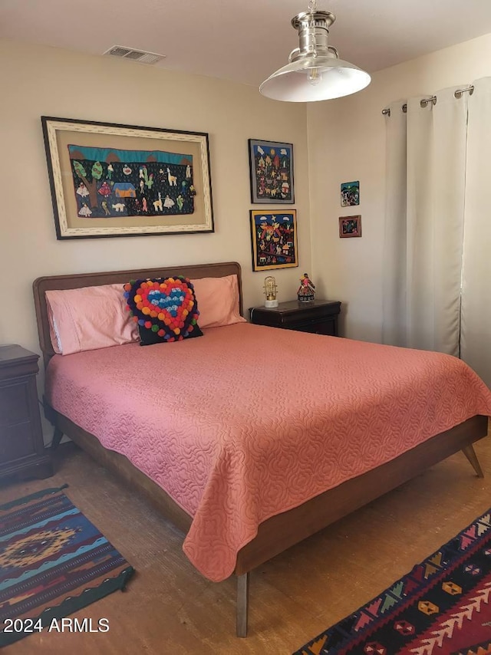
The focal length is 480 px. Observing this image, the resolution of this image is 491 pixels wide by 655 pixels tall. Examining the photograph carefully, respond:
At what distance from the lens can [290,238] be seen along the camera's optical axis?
14.1 ft

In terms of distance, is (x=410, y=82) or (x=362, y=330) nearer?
(x=410, y=82)

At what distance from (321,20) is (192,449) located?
175 centimetres

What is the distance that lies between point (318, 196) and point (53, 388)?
2.82 meters

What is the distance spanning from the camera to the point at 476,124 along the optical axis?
3164mm

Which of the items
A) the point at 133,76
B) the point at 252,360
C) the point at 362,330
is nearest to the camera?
the point at 252,360

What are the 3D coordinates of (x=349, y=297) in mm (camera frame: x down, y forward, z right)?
(-264, 4270, 928)

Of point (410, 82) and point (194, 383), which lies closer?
point (194, 383)

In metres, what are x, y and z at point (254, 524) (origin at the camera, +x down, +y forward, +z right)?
(0.63, 1.52, 0.03)

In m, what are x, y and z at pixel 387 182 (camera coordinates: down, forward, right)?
(-1.13, 3.71, 1.10)

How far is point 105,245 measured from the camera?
3.27 m

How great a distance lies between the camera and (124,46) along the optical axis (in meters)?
2.97

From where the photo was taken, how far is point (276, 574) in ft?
6.26

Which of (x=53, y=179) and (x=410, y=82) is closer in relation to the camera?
(x=53, y=179)

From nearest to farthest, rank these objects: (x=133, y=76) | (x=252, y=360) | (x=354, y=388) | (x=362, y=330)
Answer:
(x=354, y=388)
(x=252, y=360)
(x=133, y=76)
(x=362, y=330)

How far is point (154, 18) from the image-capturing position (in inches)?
103

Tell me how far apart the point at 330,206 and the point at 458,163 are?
1.20 m

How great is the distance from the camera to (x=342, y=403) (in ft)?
6.19

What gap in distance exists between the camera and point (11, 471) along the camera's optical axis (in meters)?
2.66

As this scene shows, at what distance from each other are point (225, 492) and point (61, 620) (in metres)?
0.80

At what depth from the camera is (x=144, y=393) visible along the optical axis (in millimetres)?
2088

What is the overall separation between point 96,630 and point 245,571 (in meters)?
0.58

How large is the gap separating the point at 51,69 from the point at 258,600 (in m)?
3.12
